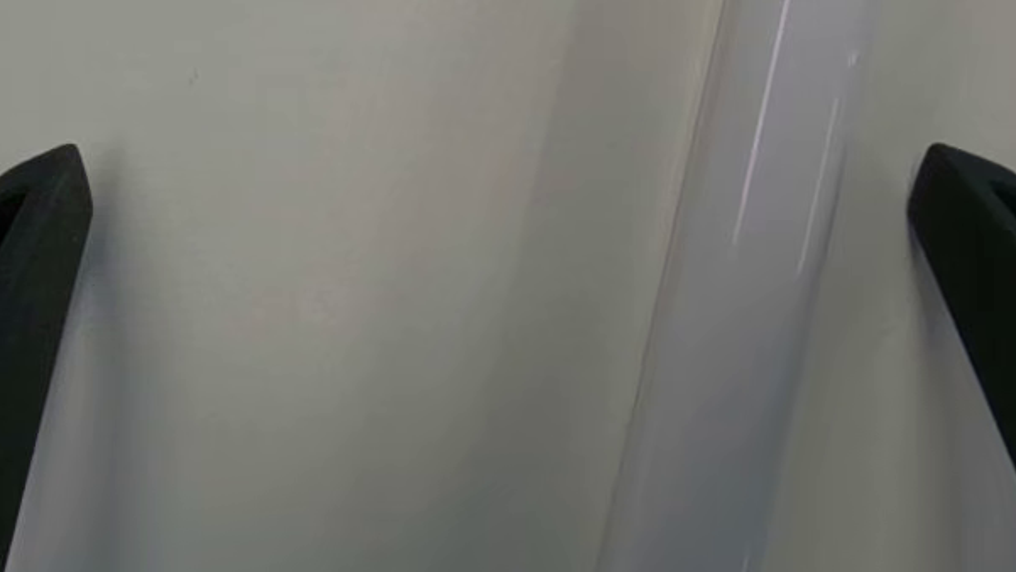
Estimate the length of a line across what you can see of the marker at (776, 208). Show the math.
Physical size ≈ 1.6 cm
Endpoints: (680, 188), (832, 220)
Apparent size = √((832 - 680)² + (220 - 188)²) = 155 px
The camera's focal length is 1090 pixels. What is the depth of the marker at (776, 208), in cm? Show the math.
Depth = focal length · physical size / apparent size = 1090 · 1.6 / 155 = 11.3 cm
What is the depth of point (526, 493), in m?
0.131
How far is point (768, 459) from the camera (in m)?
0.116
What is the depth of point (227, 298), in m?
0.135
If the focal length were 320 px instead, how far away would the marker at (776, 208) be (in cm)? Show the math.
Depth = focal length · physical size / apparent size = 320 · 1.6 / 155 = 3.3 cm
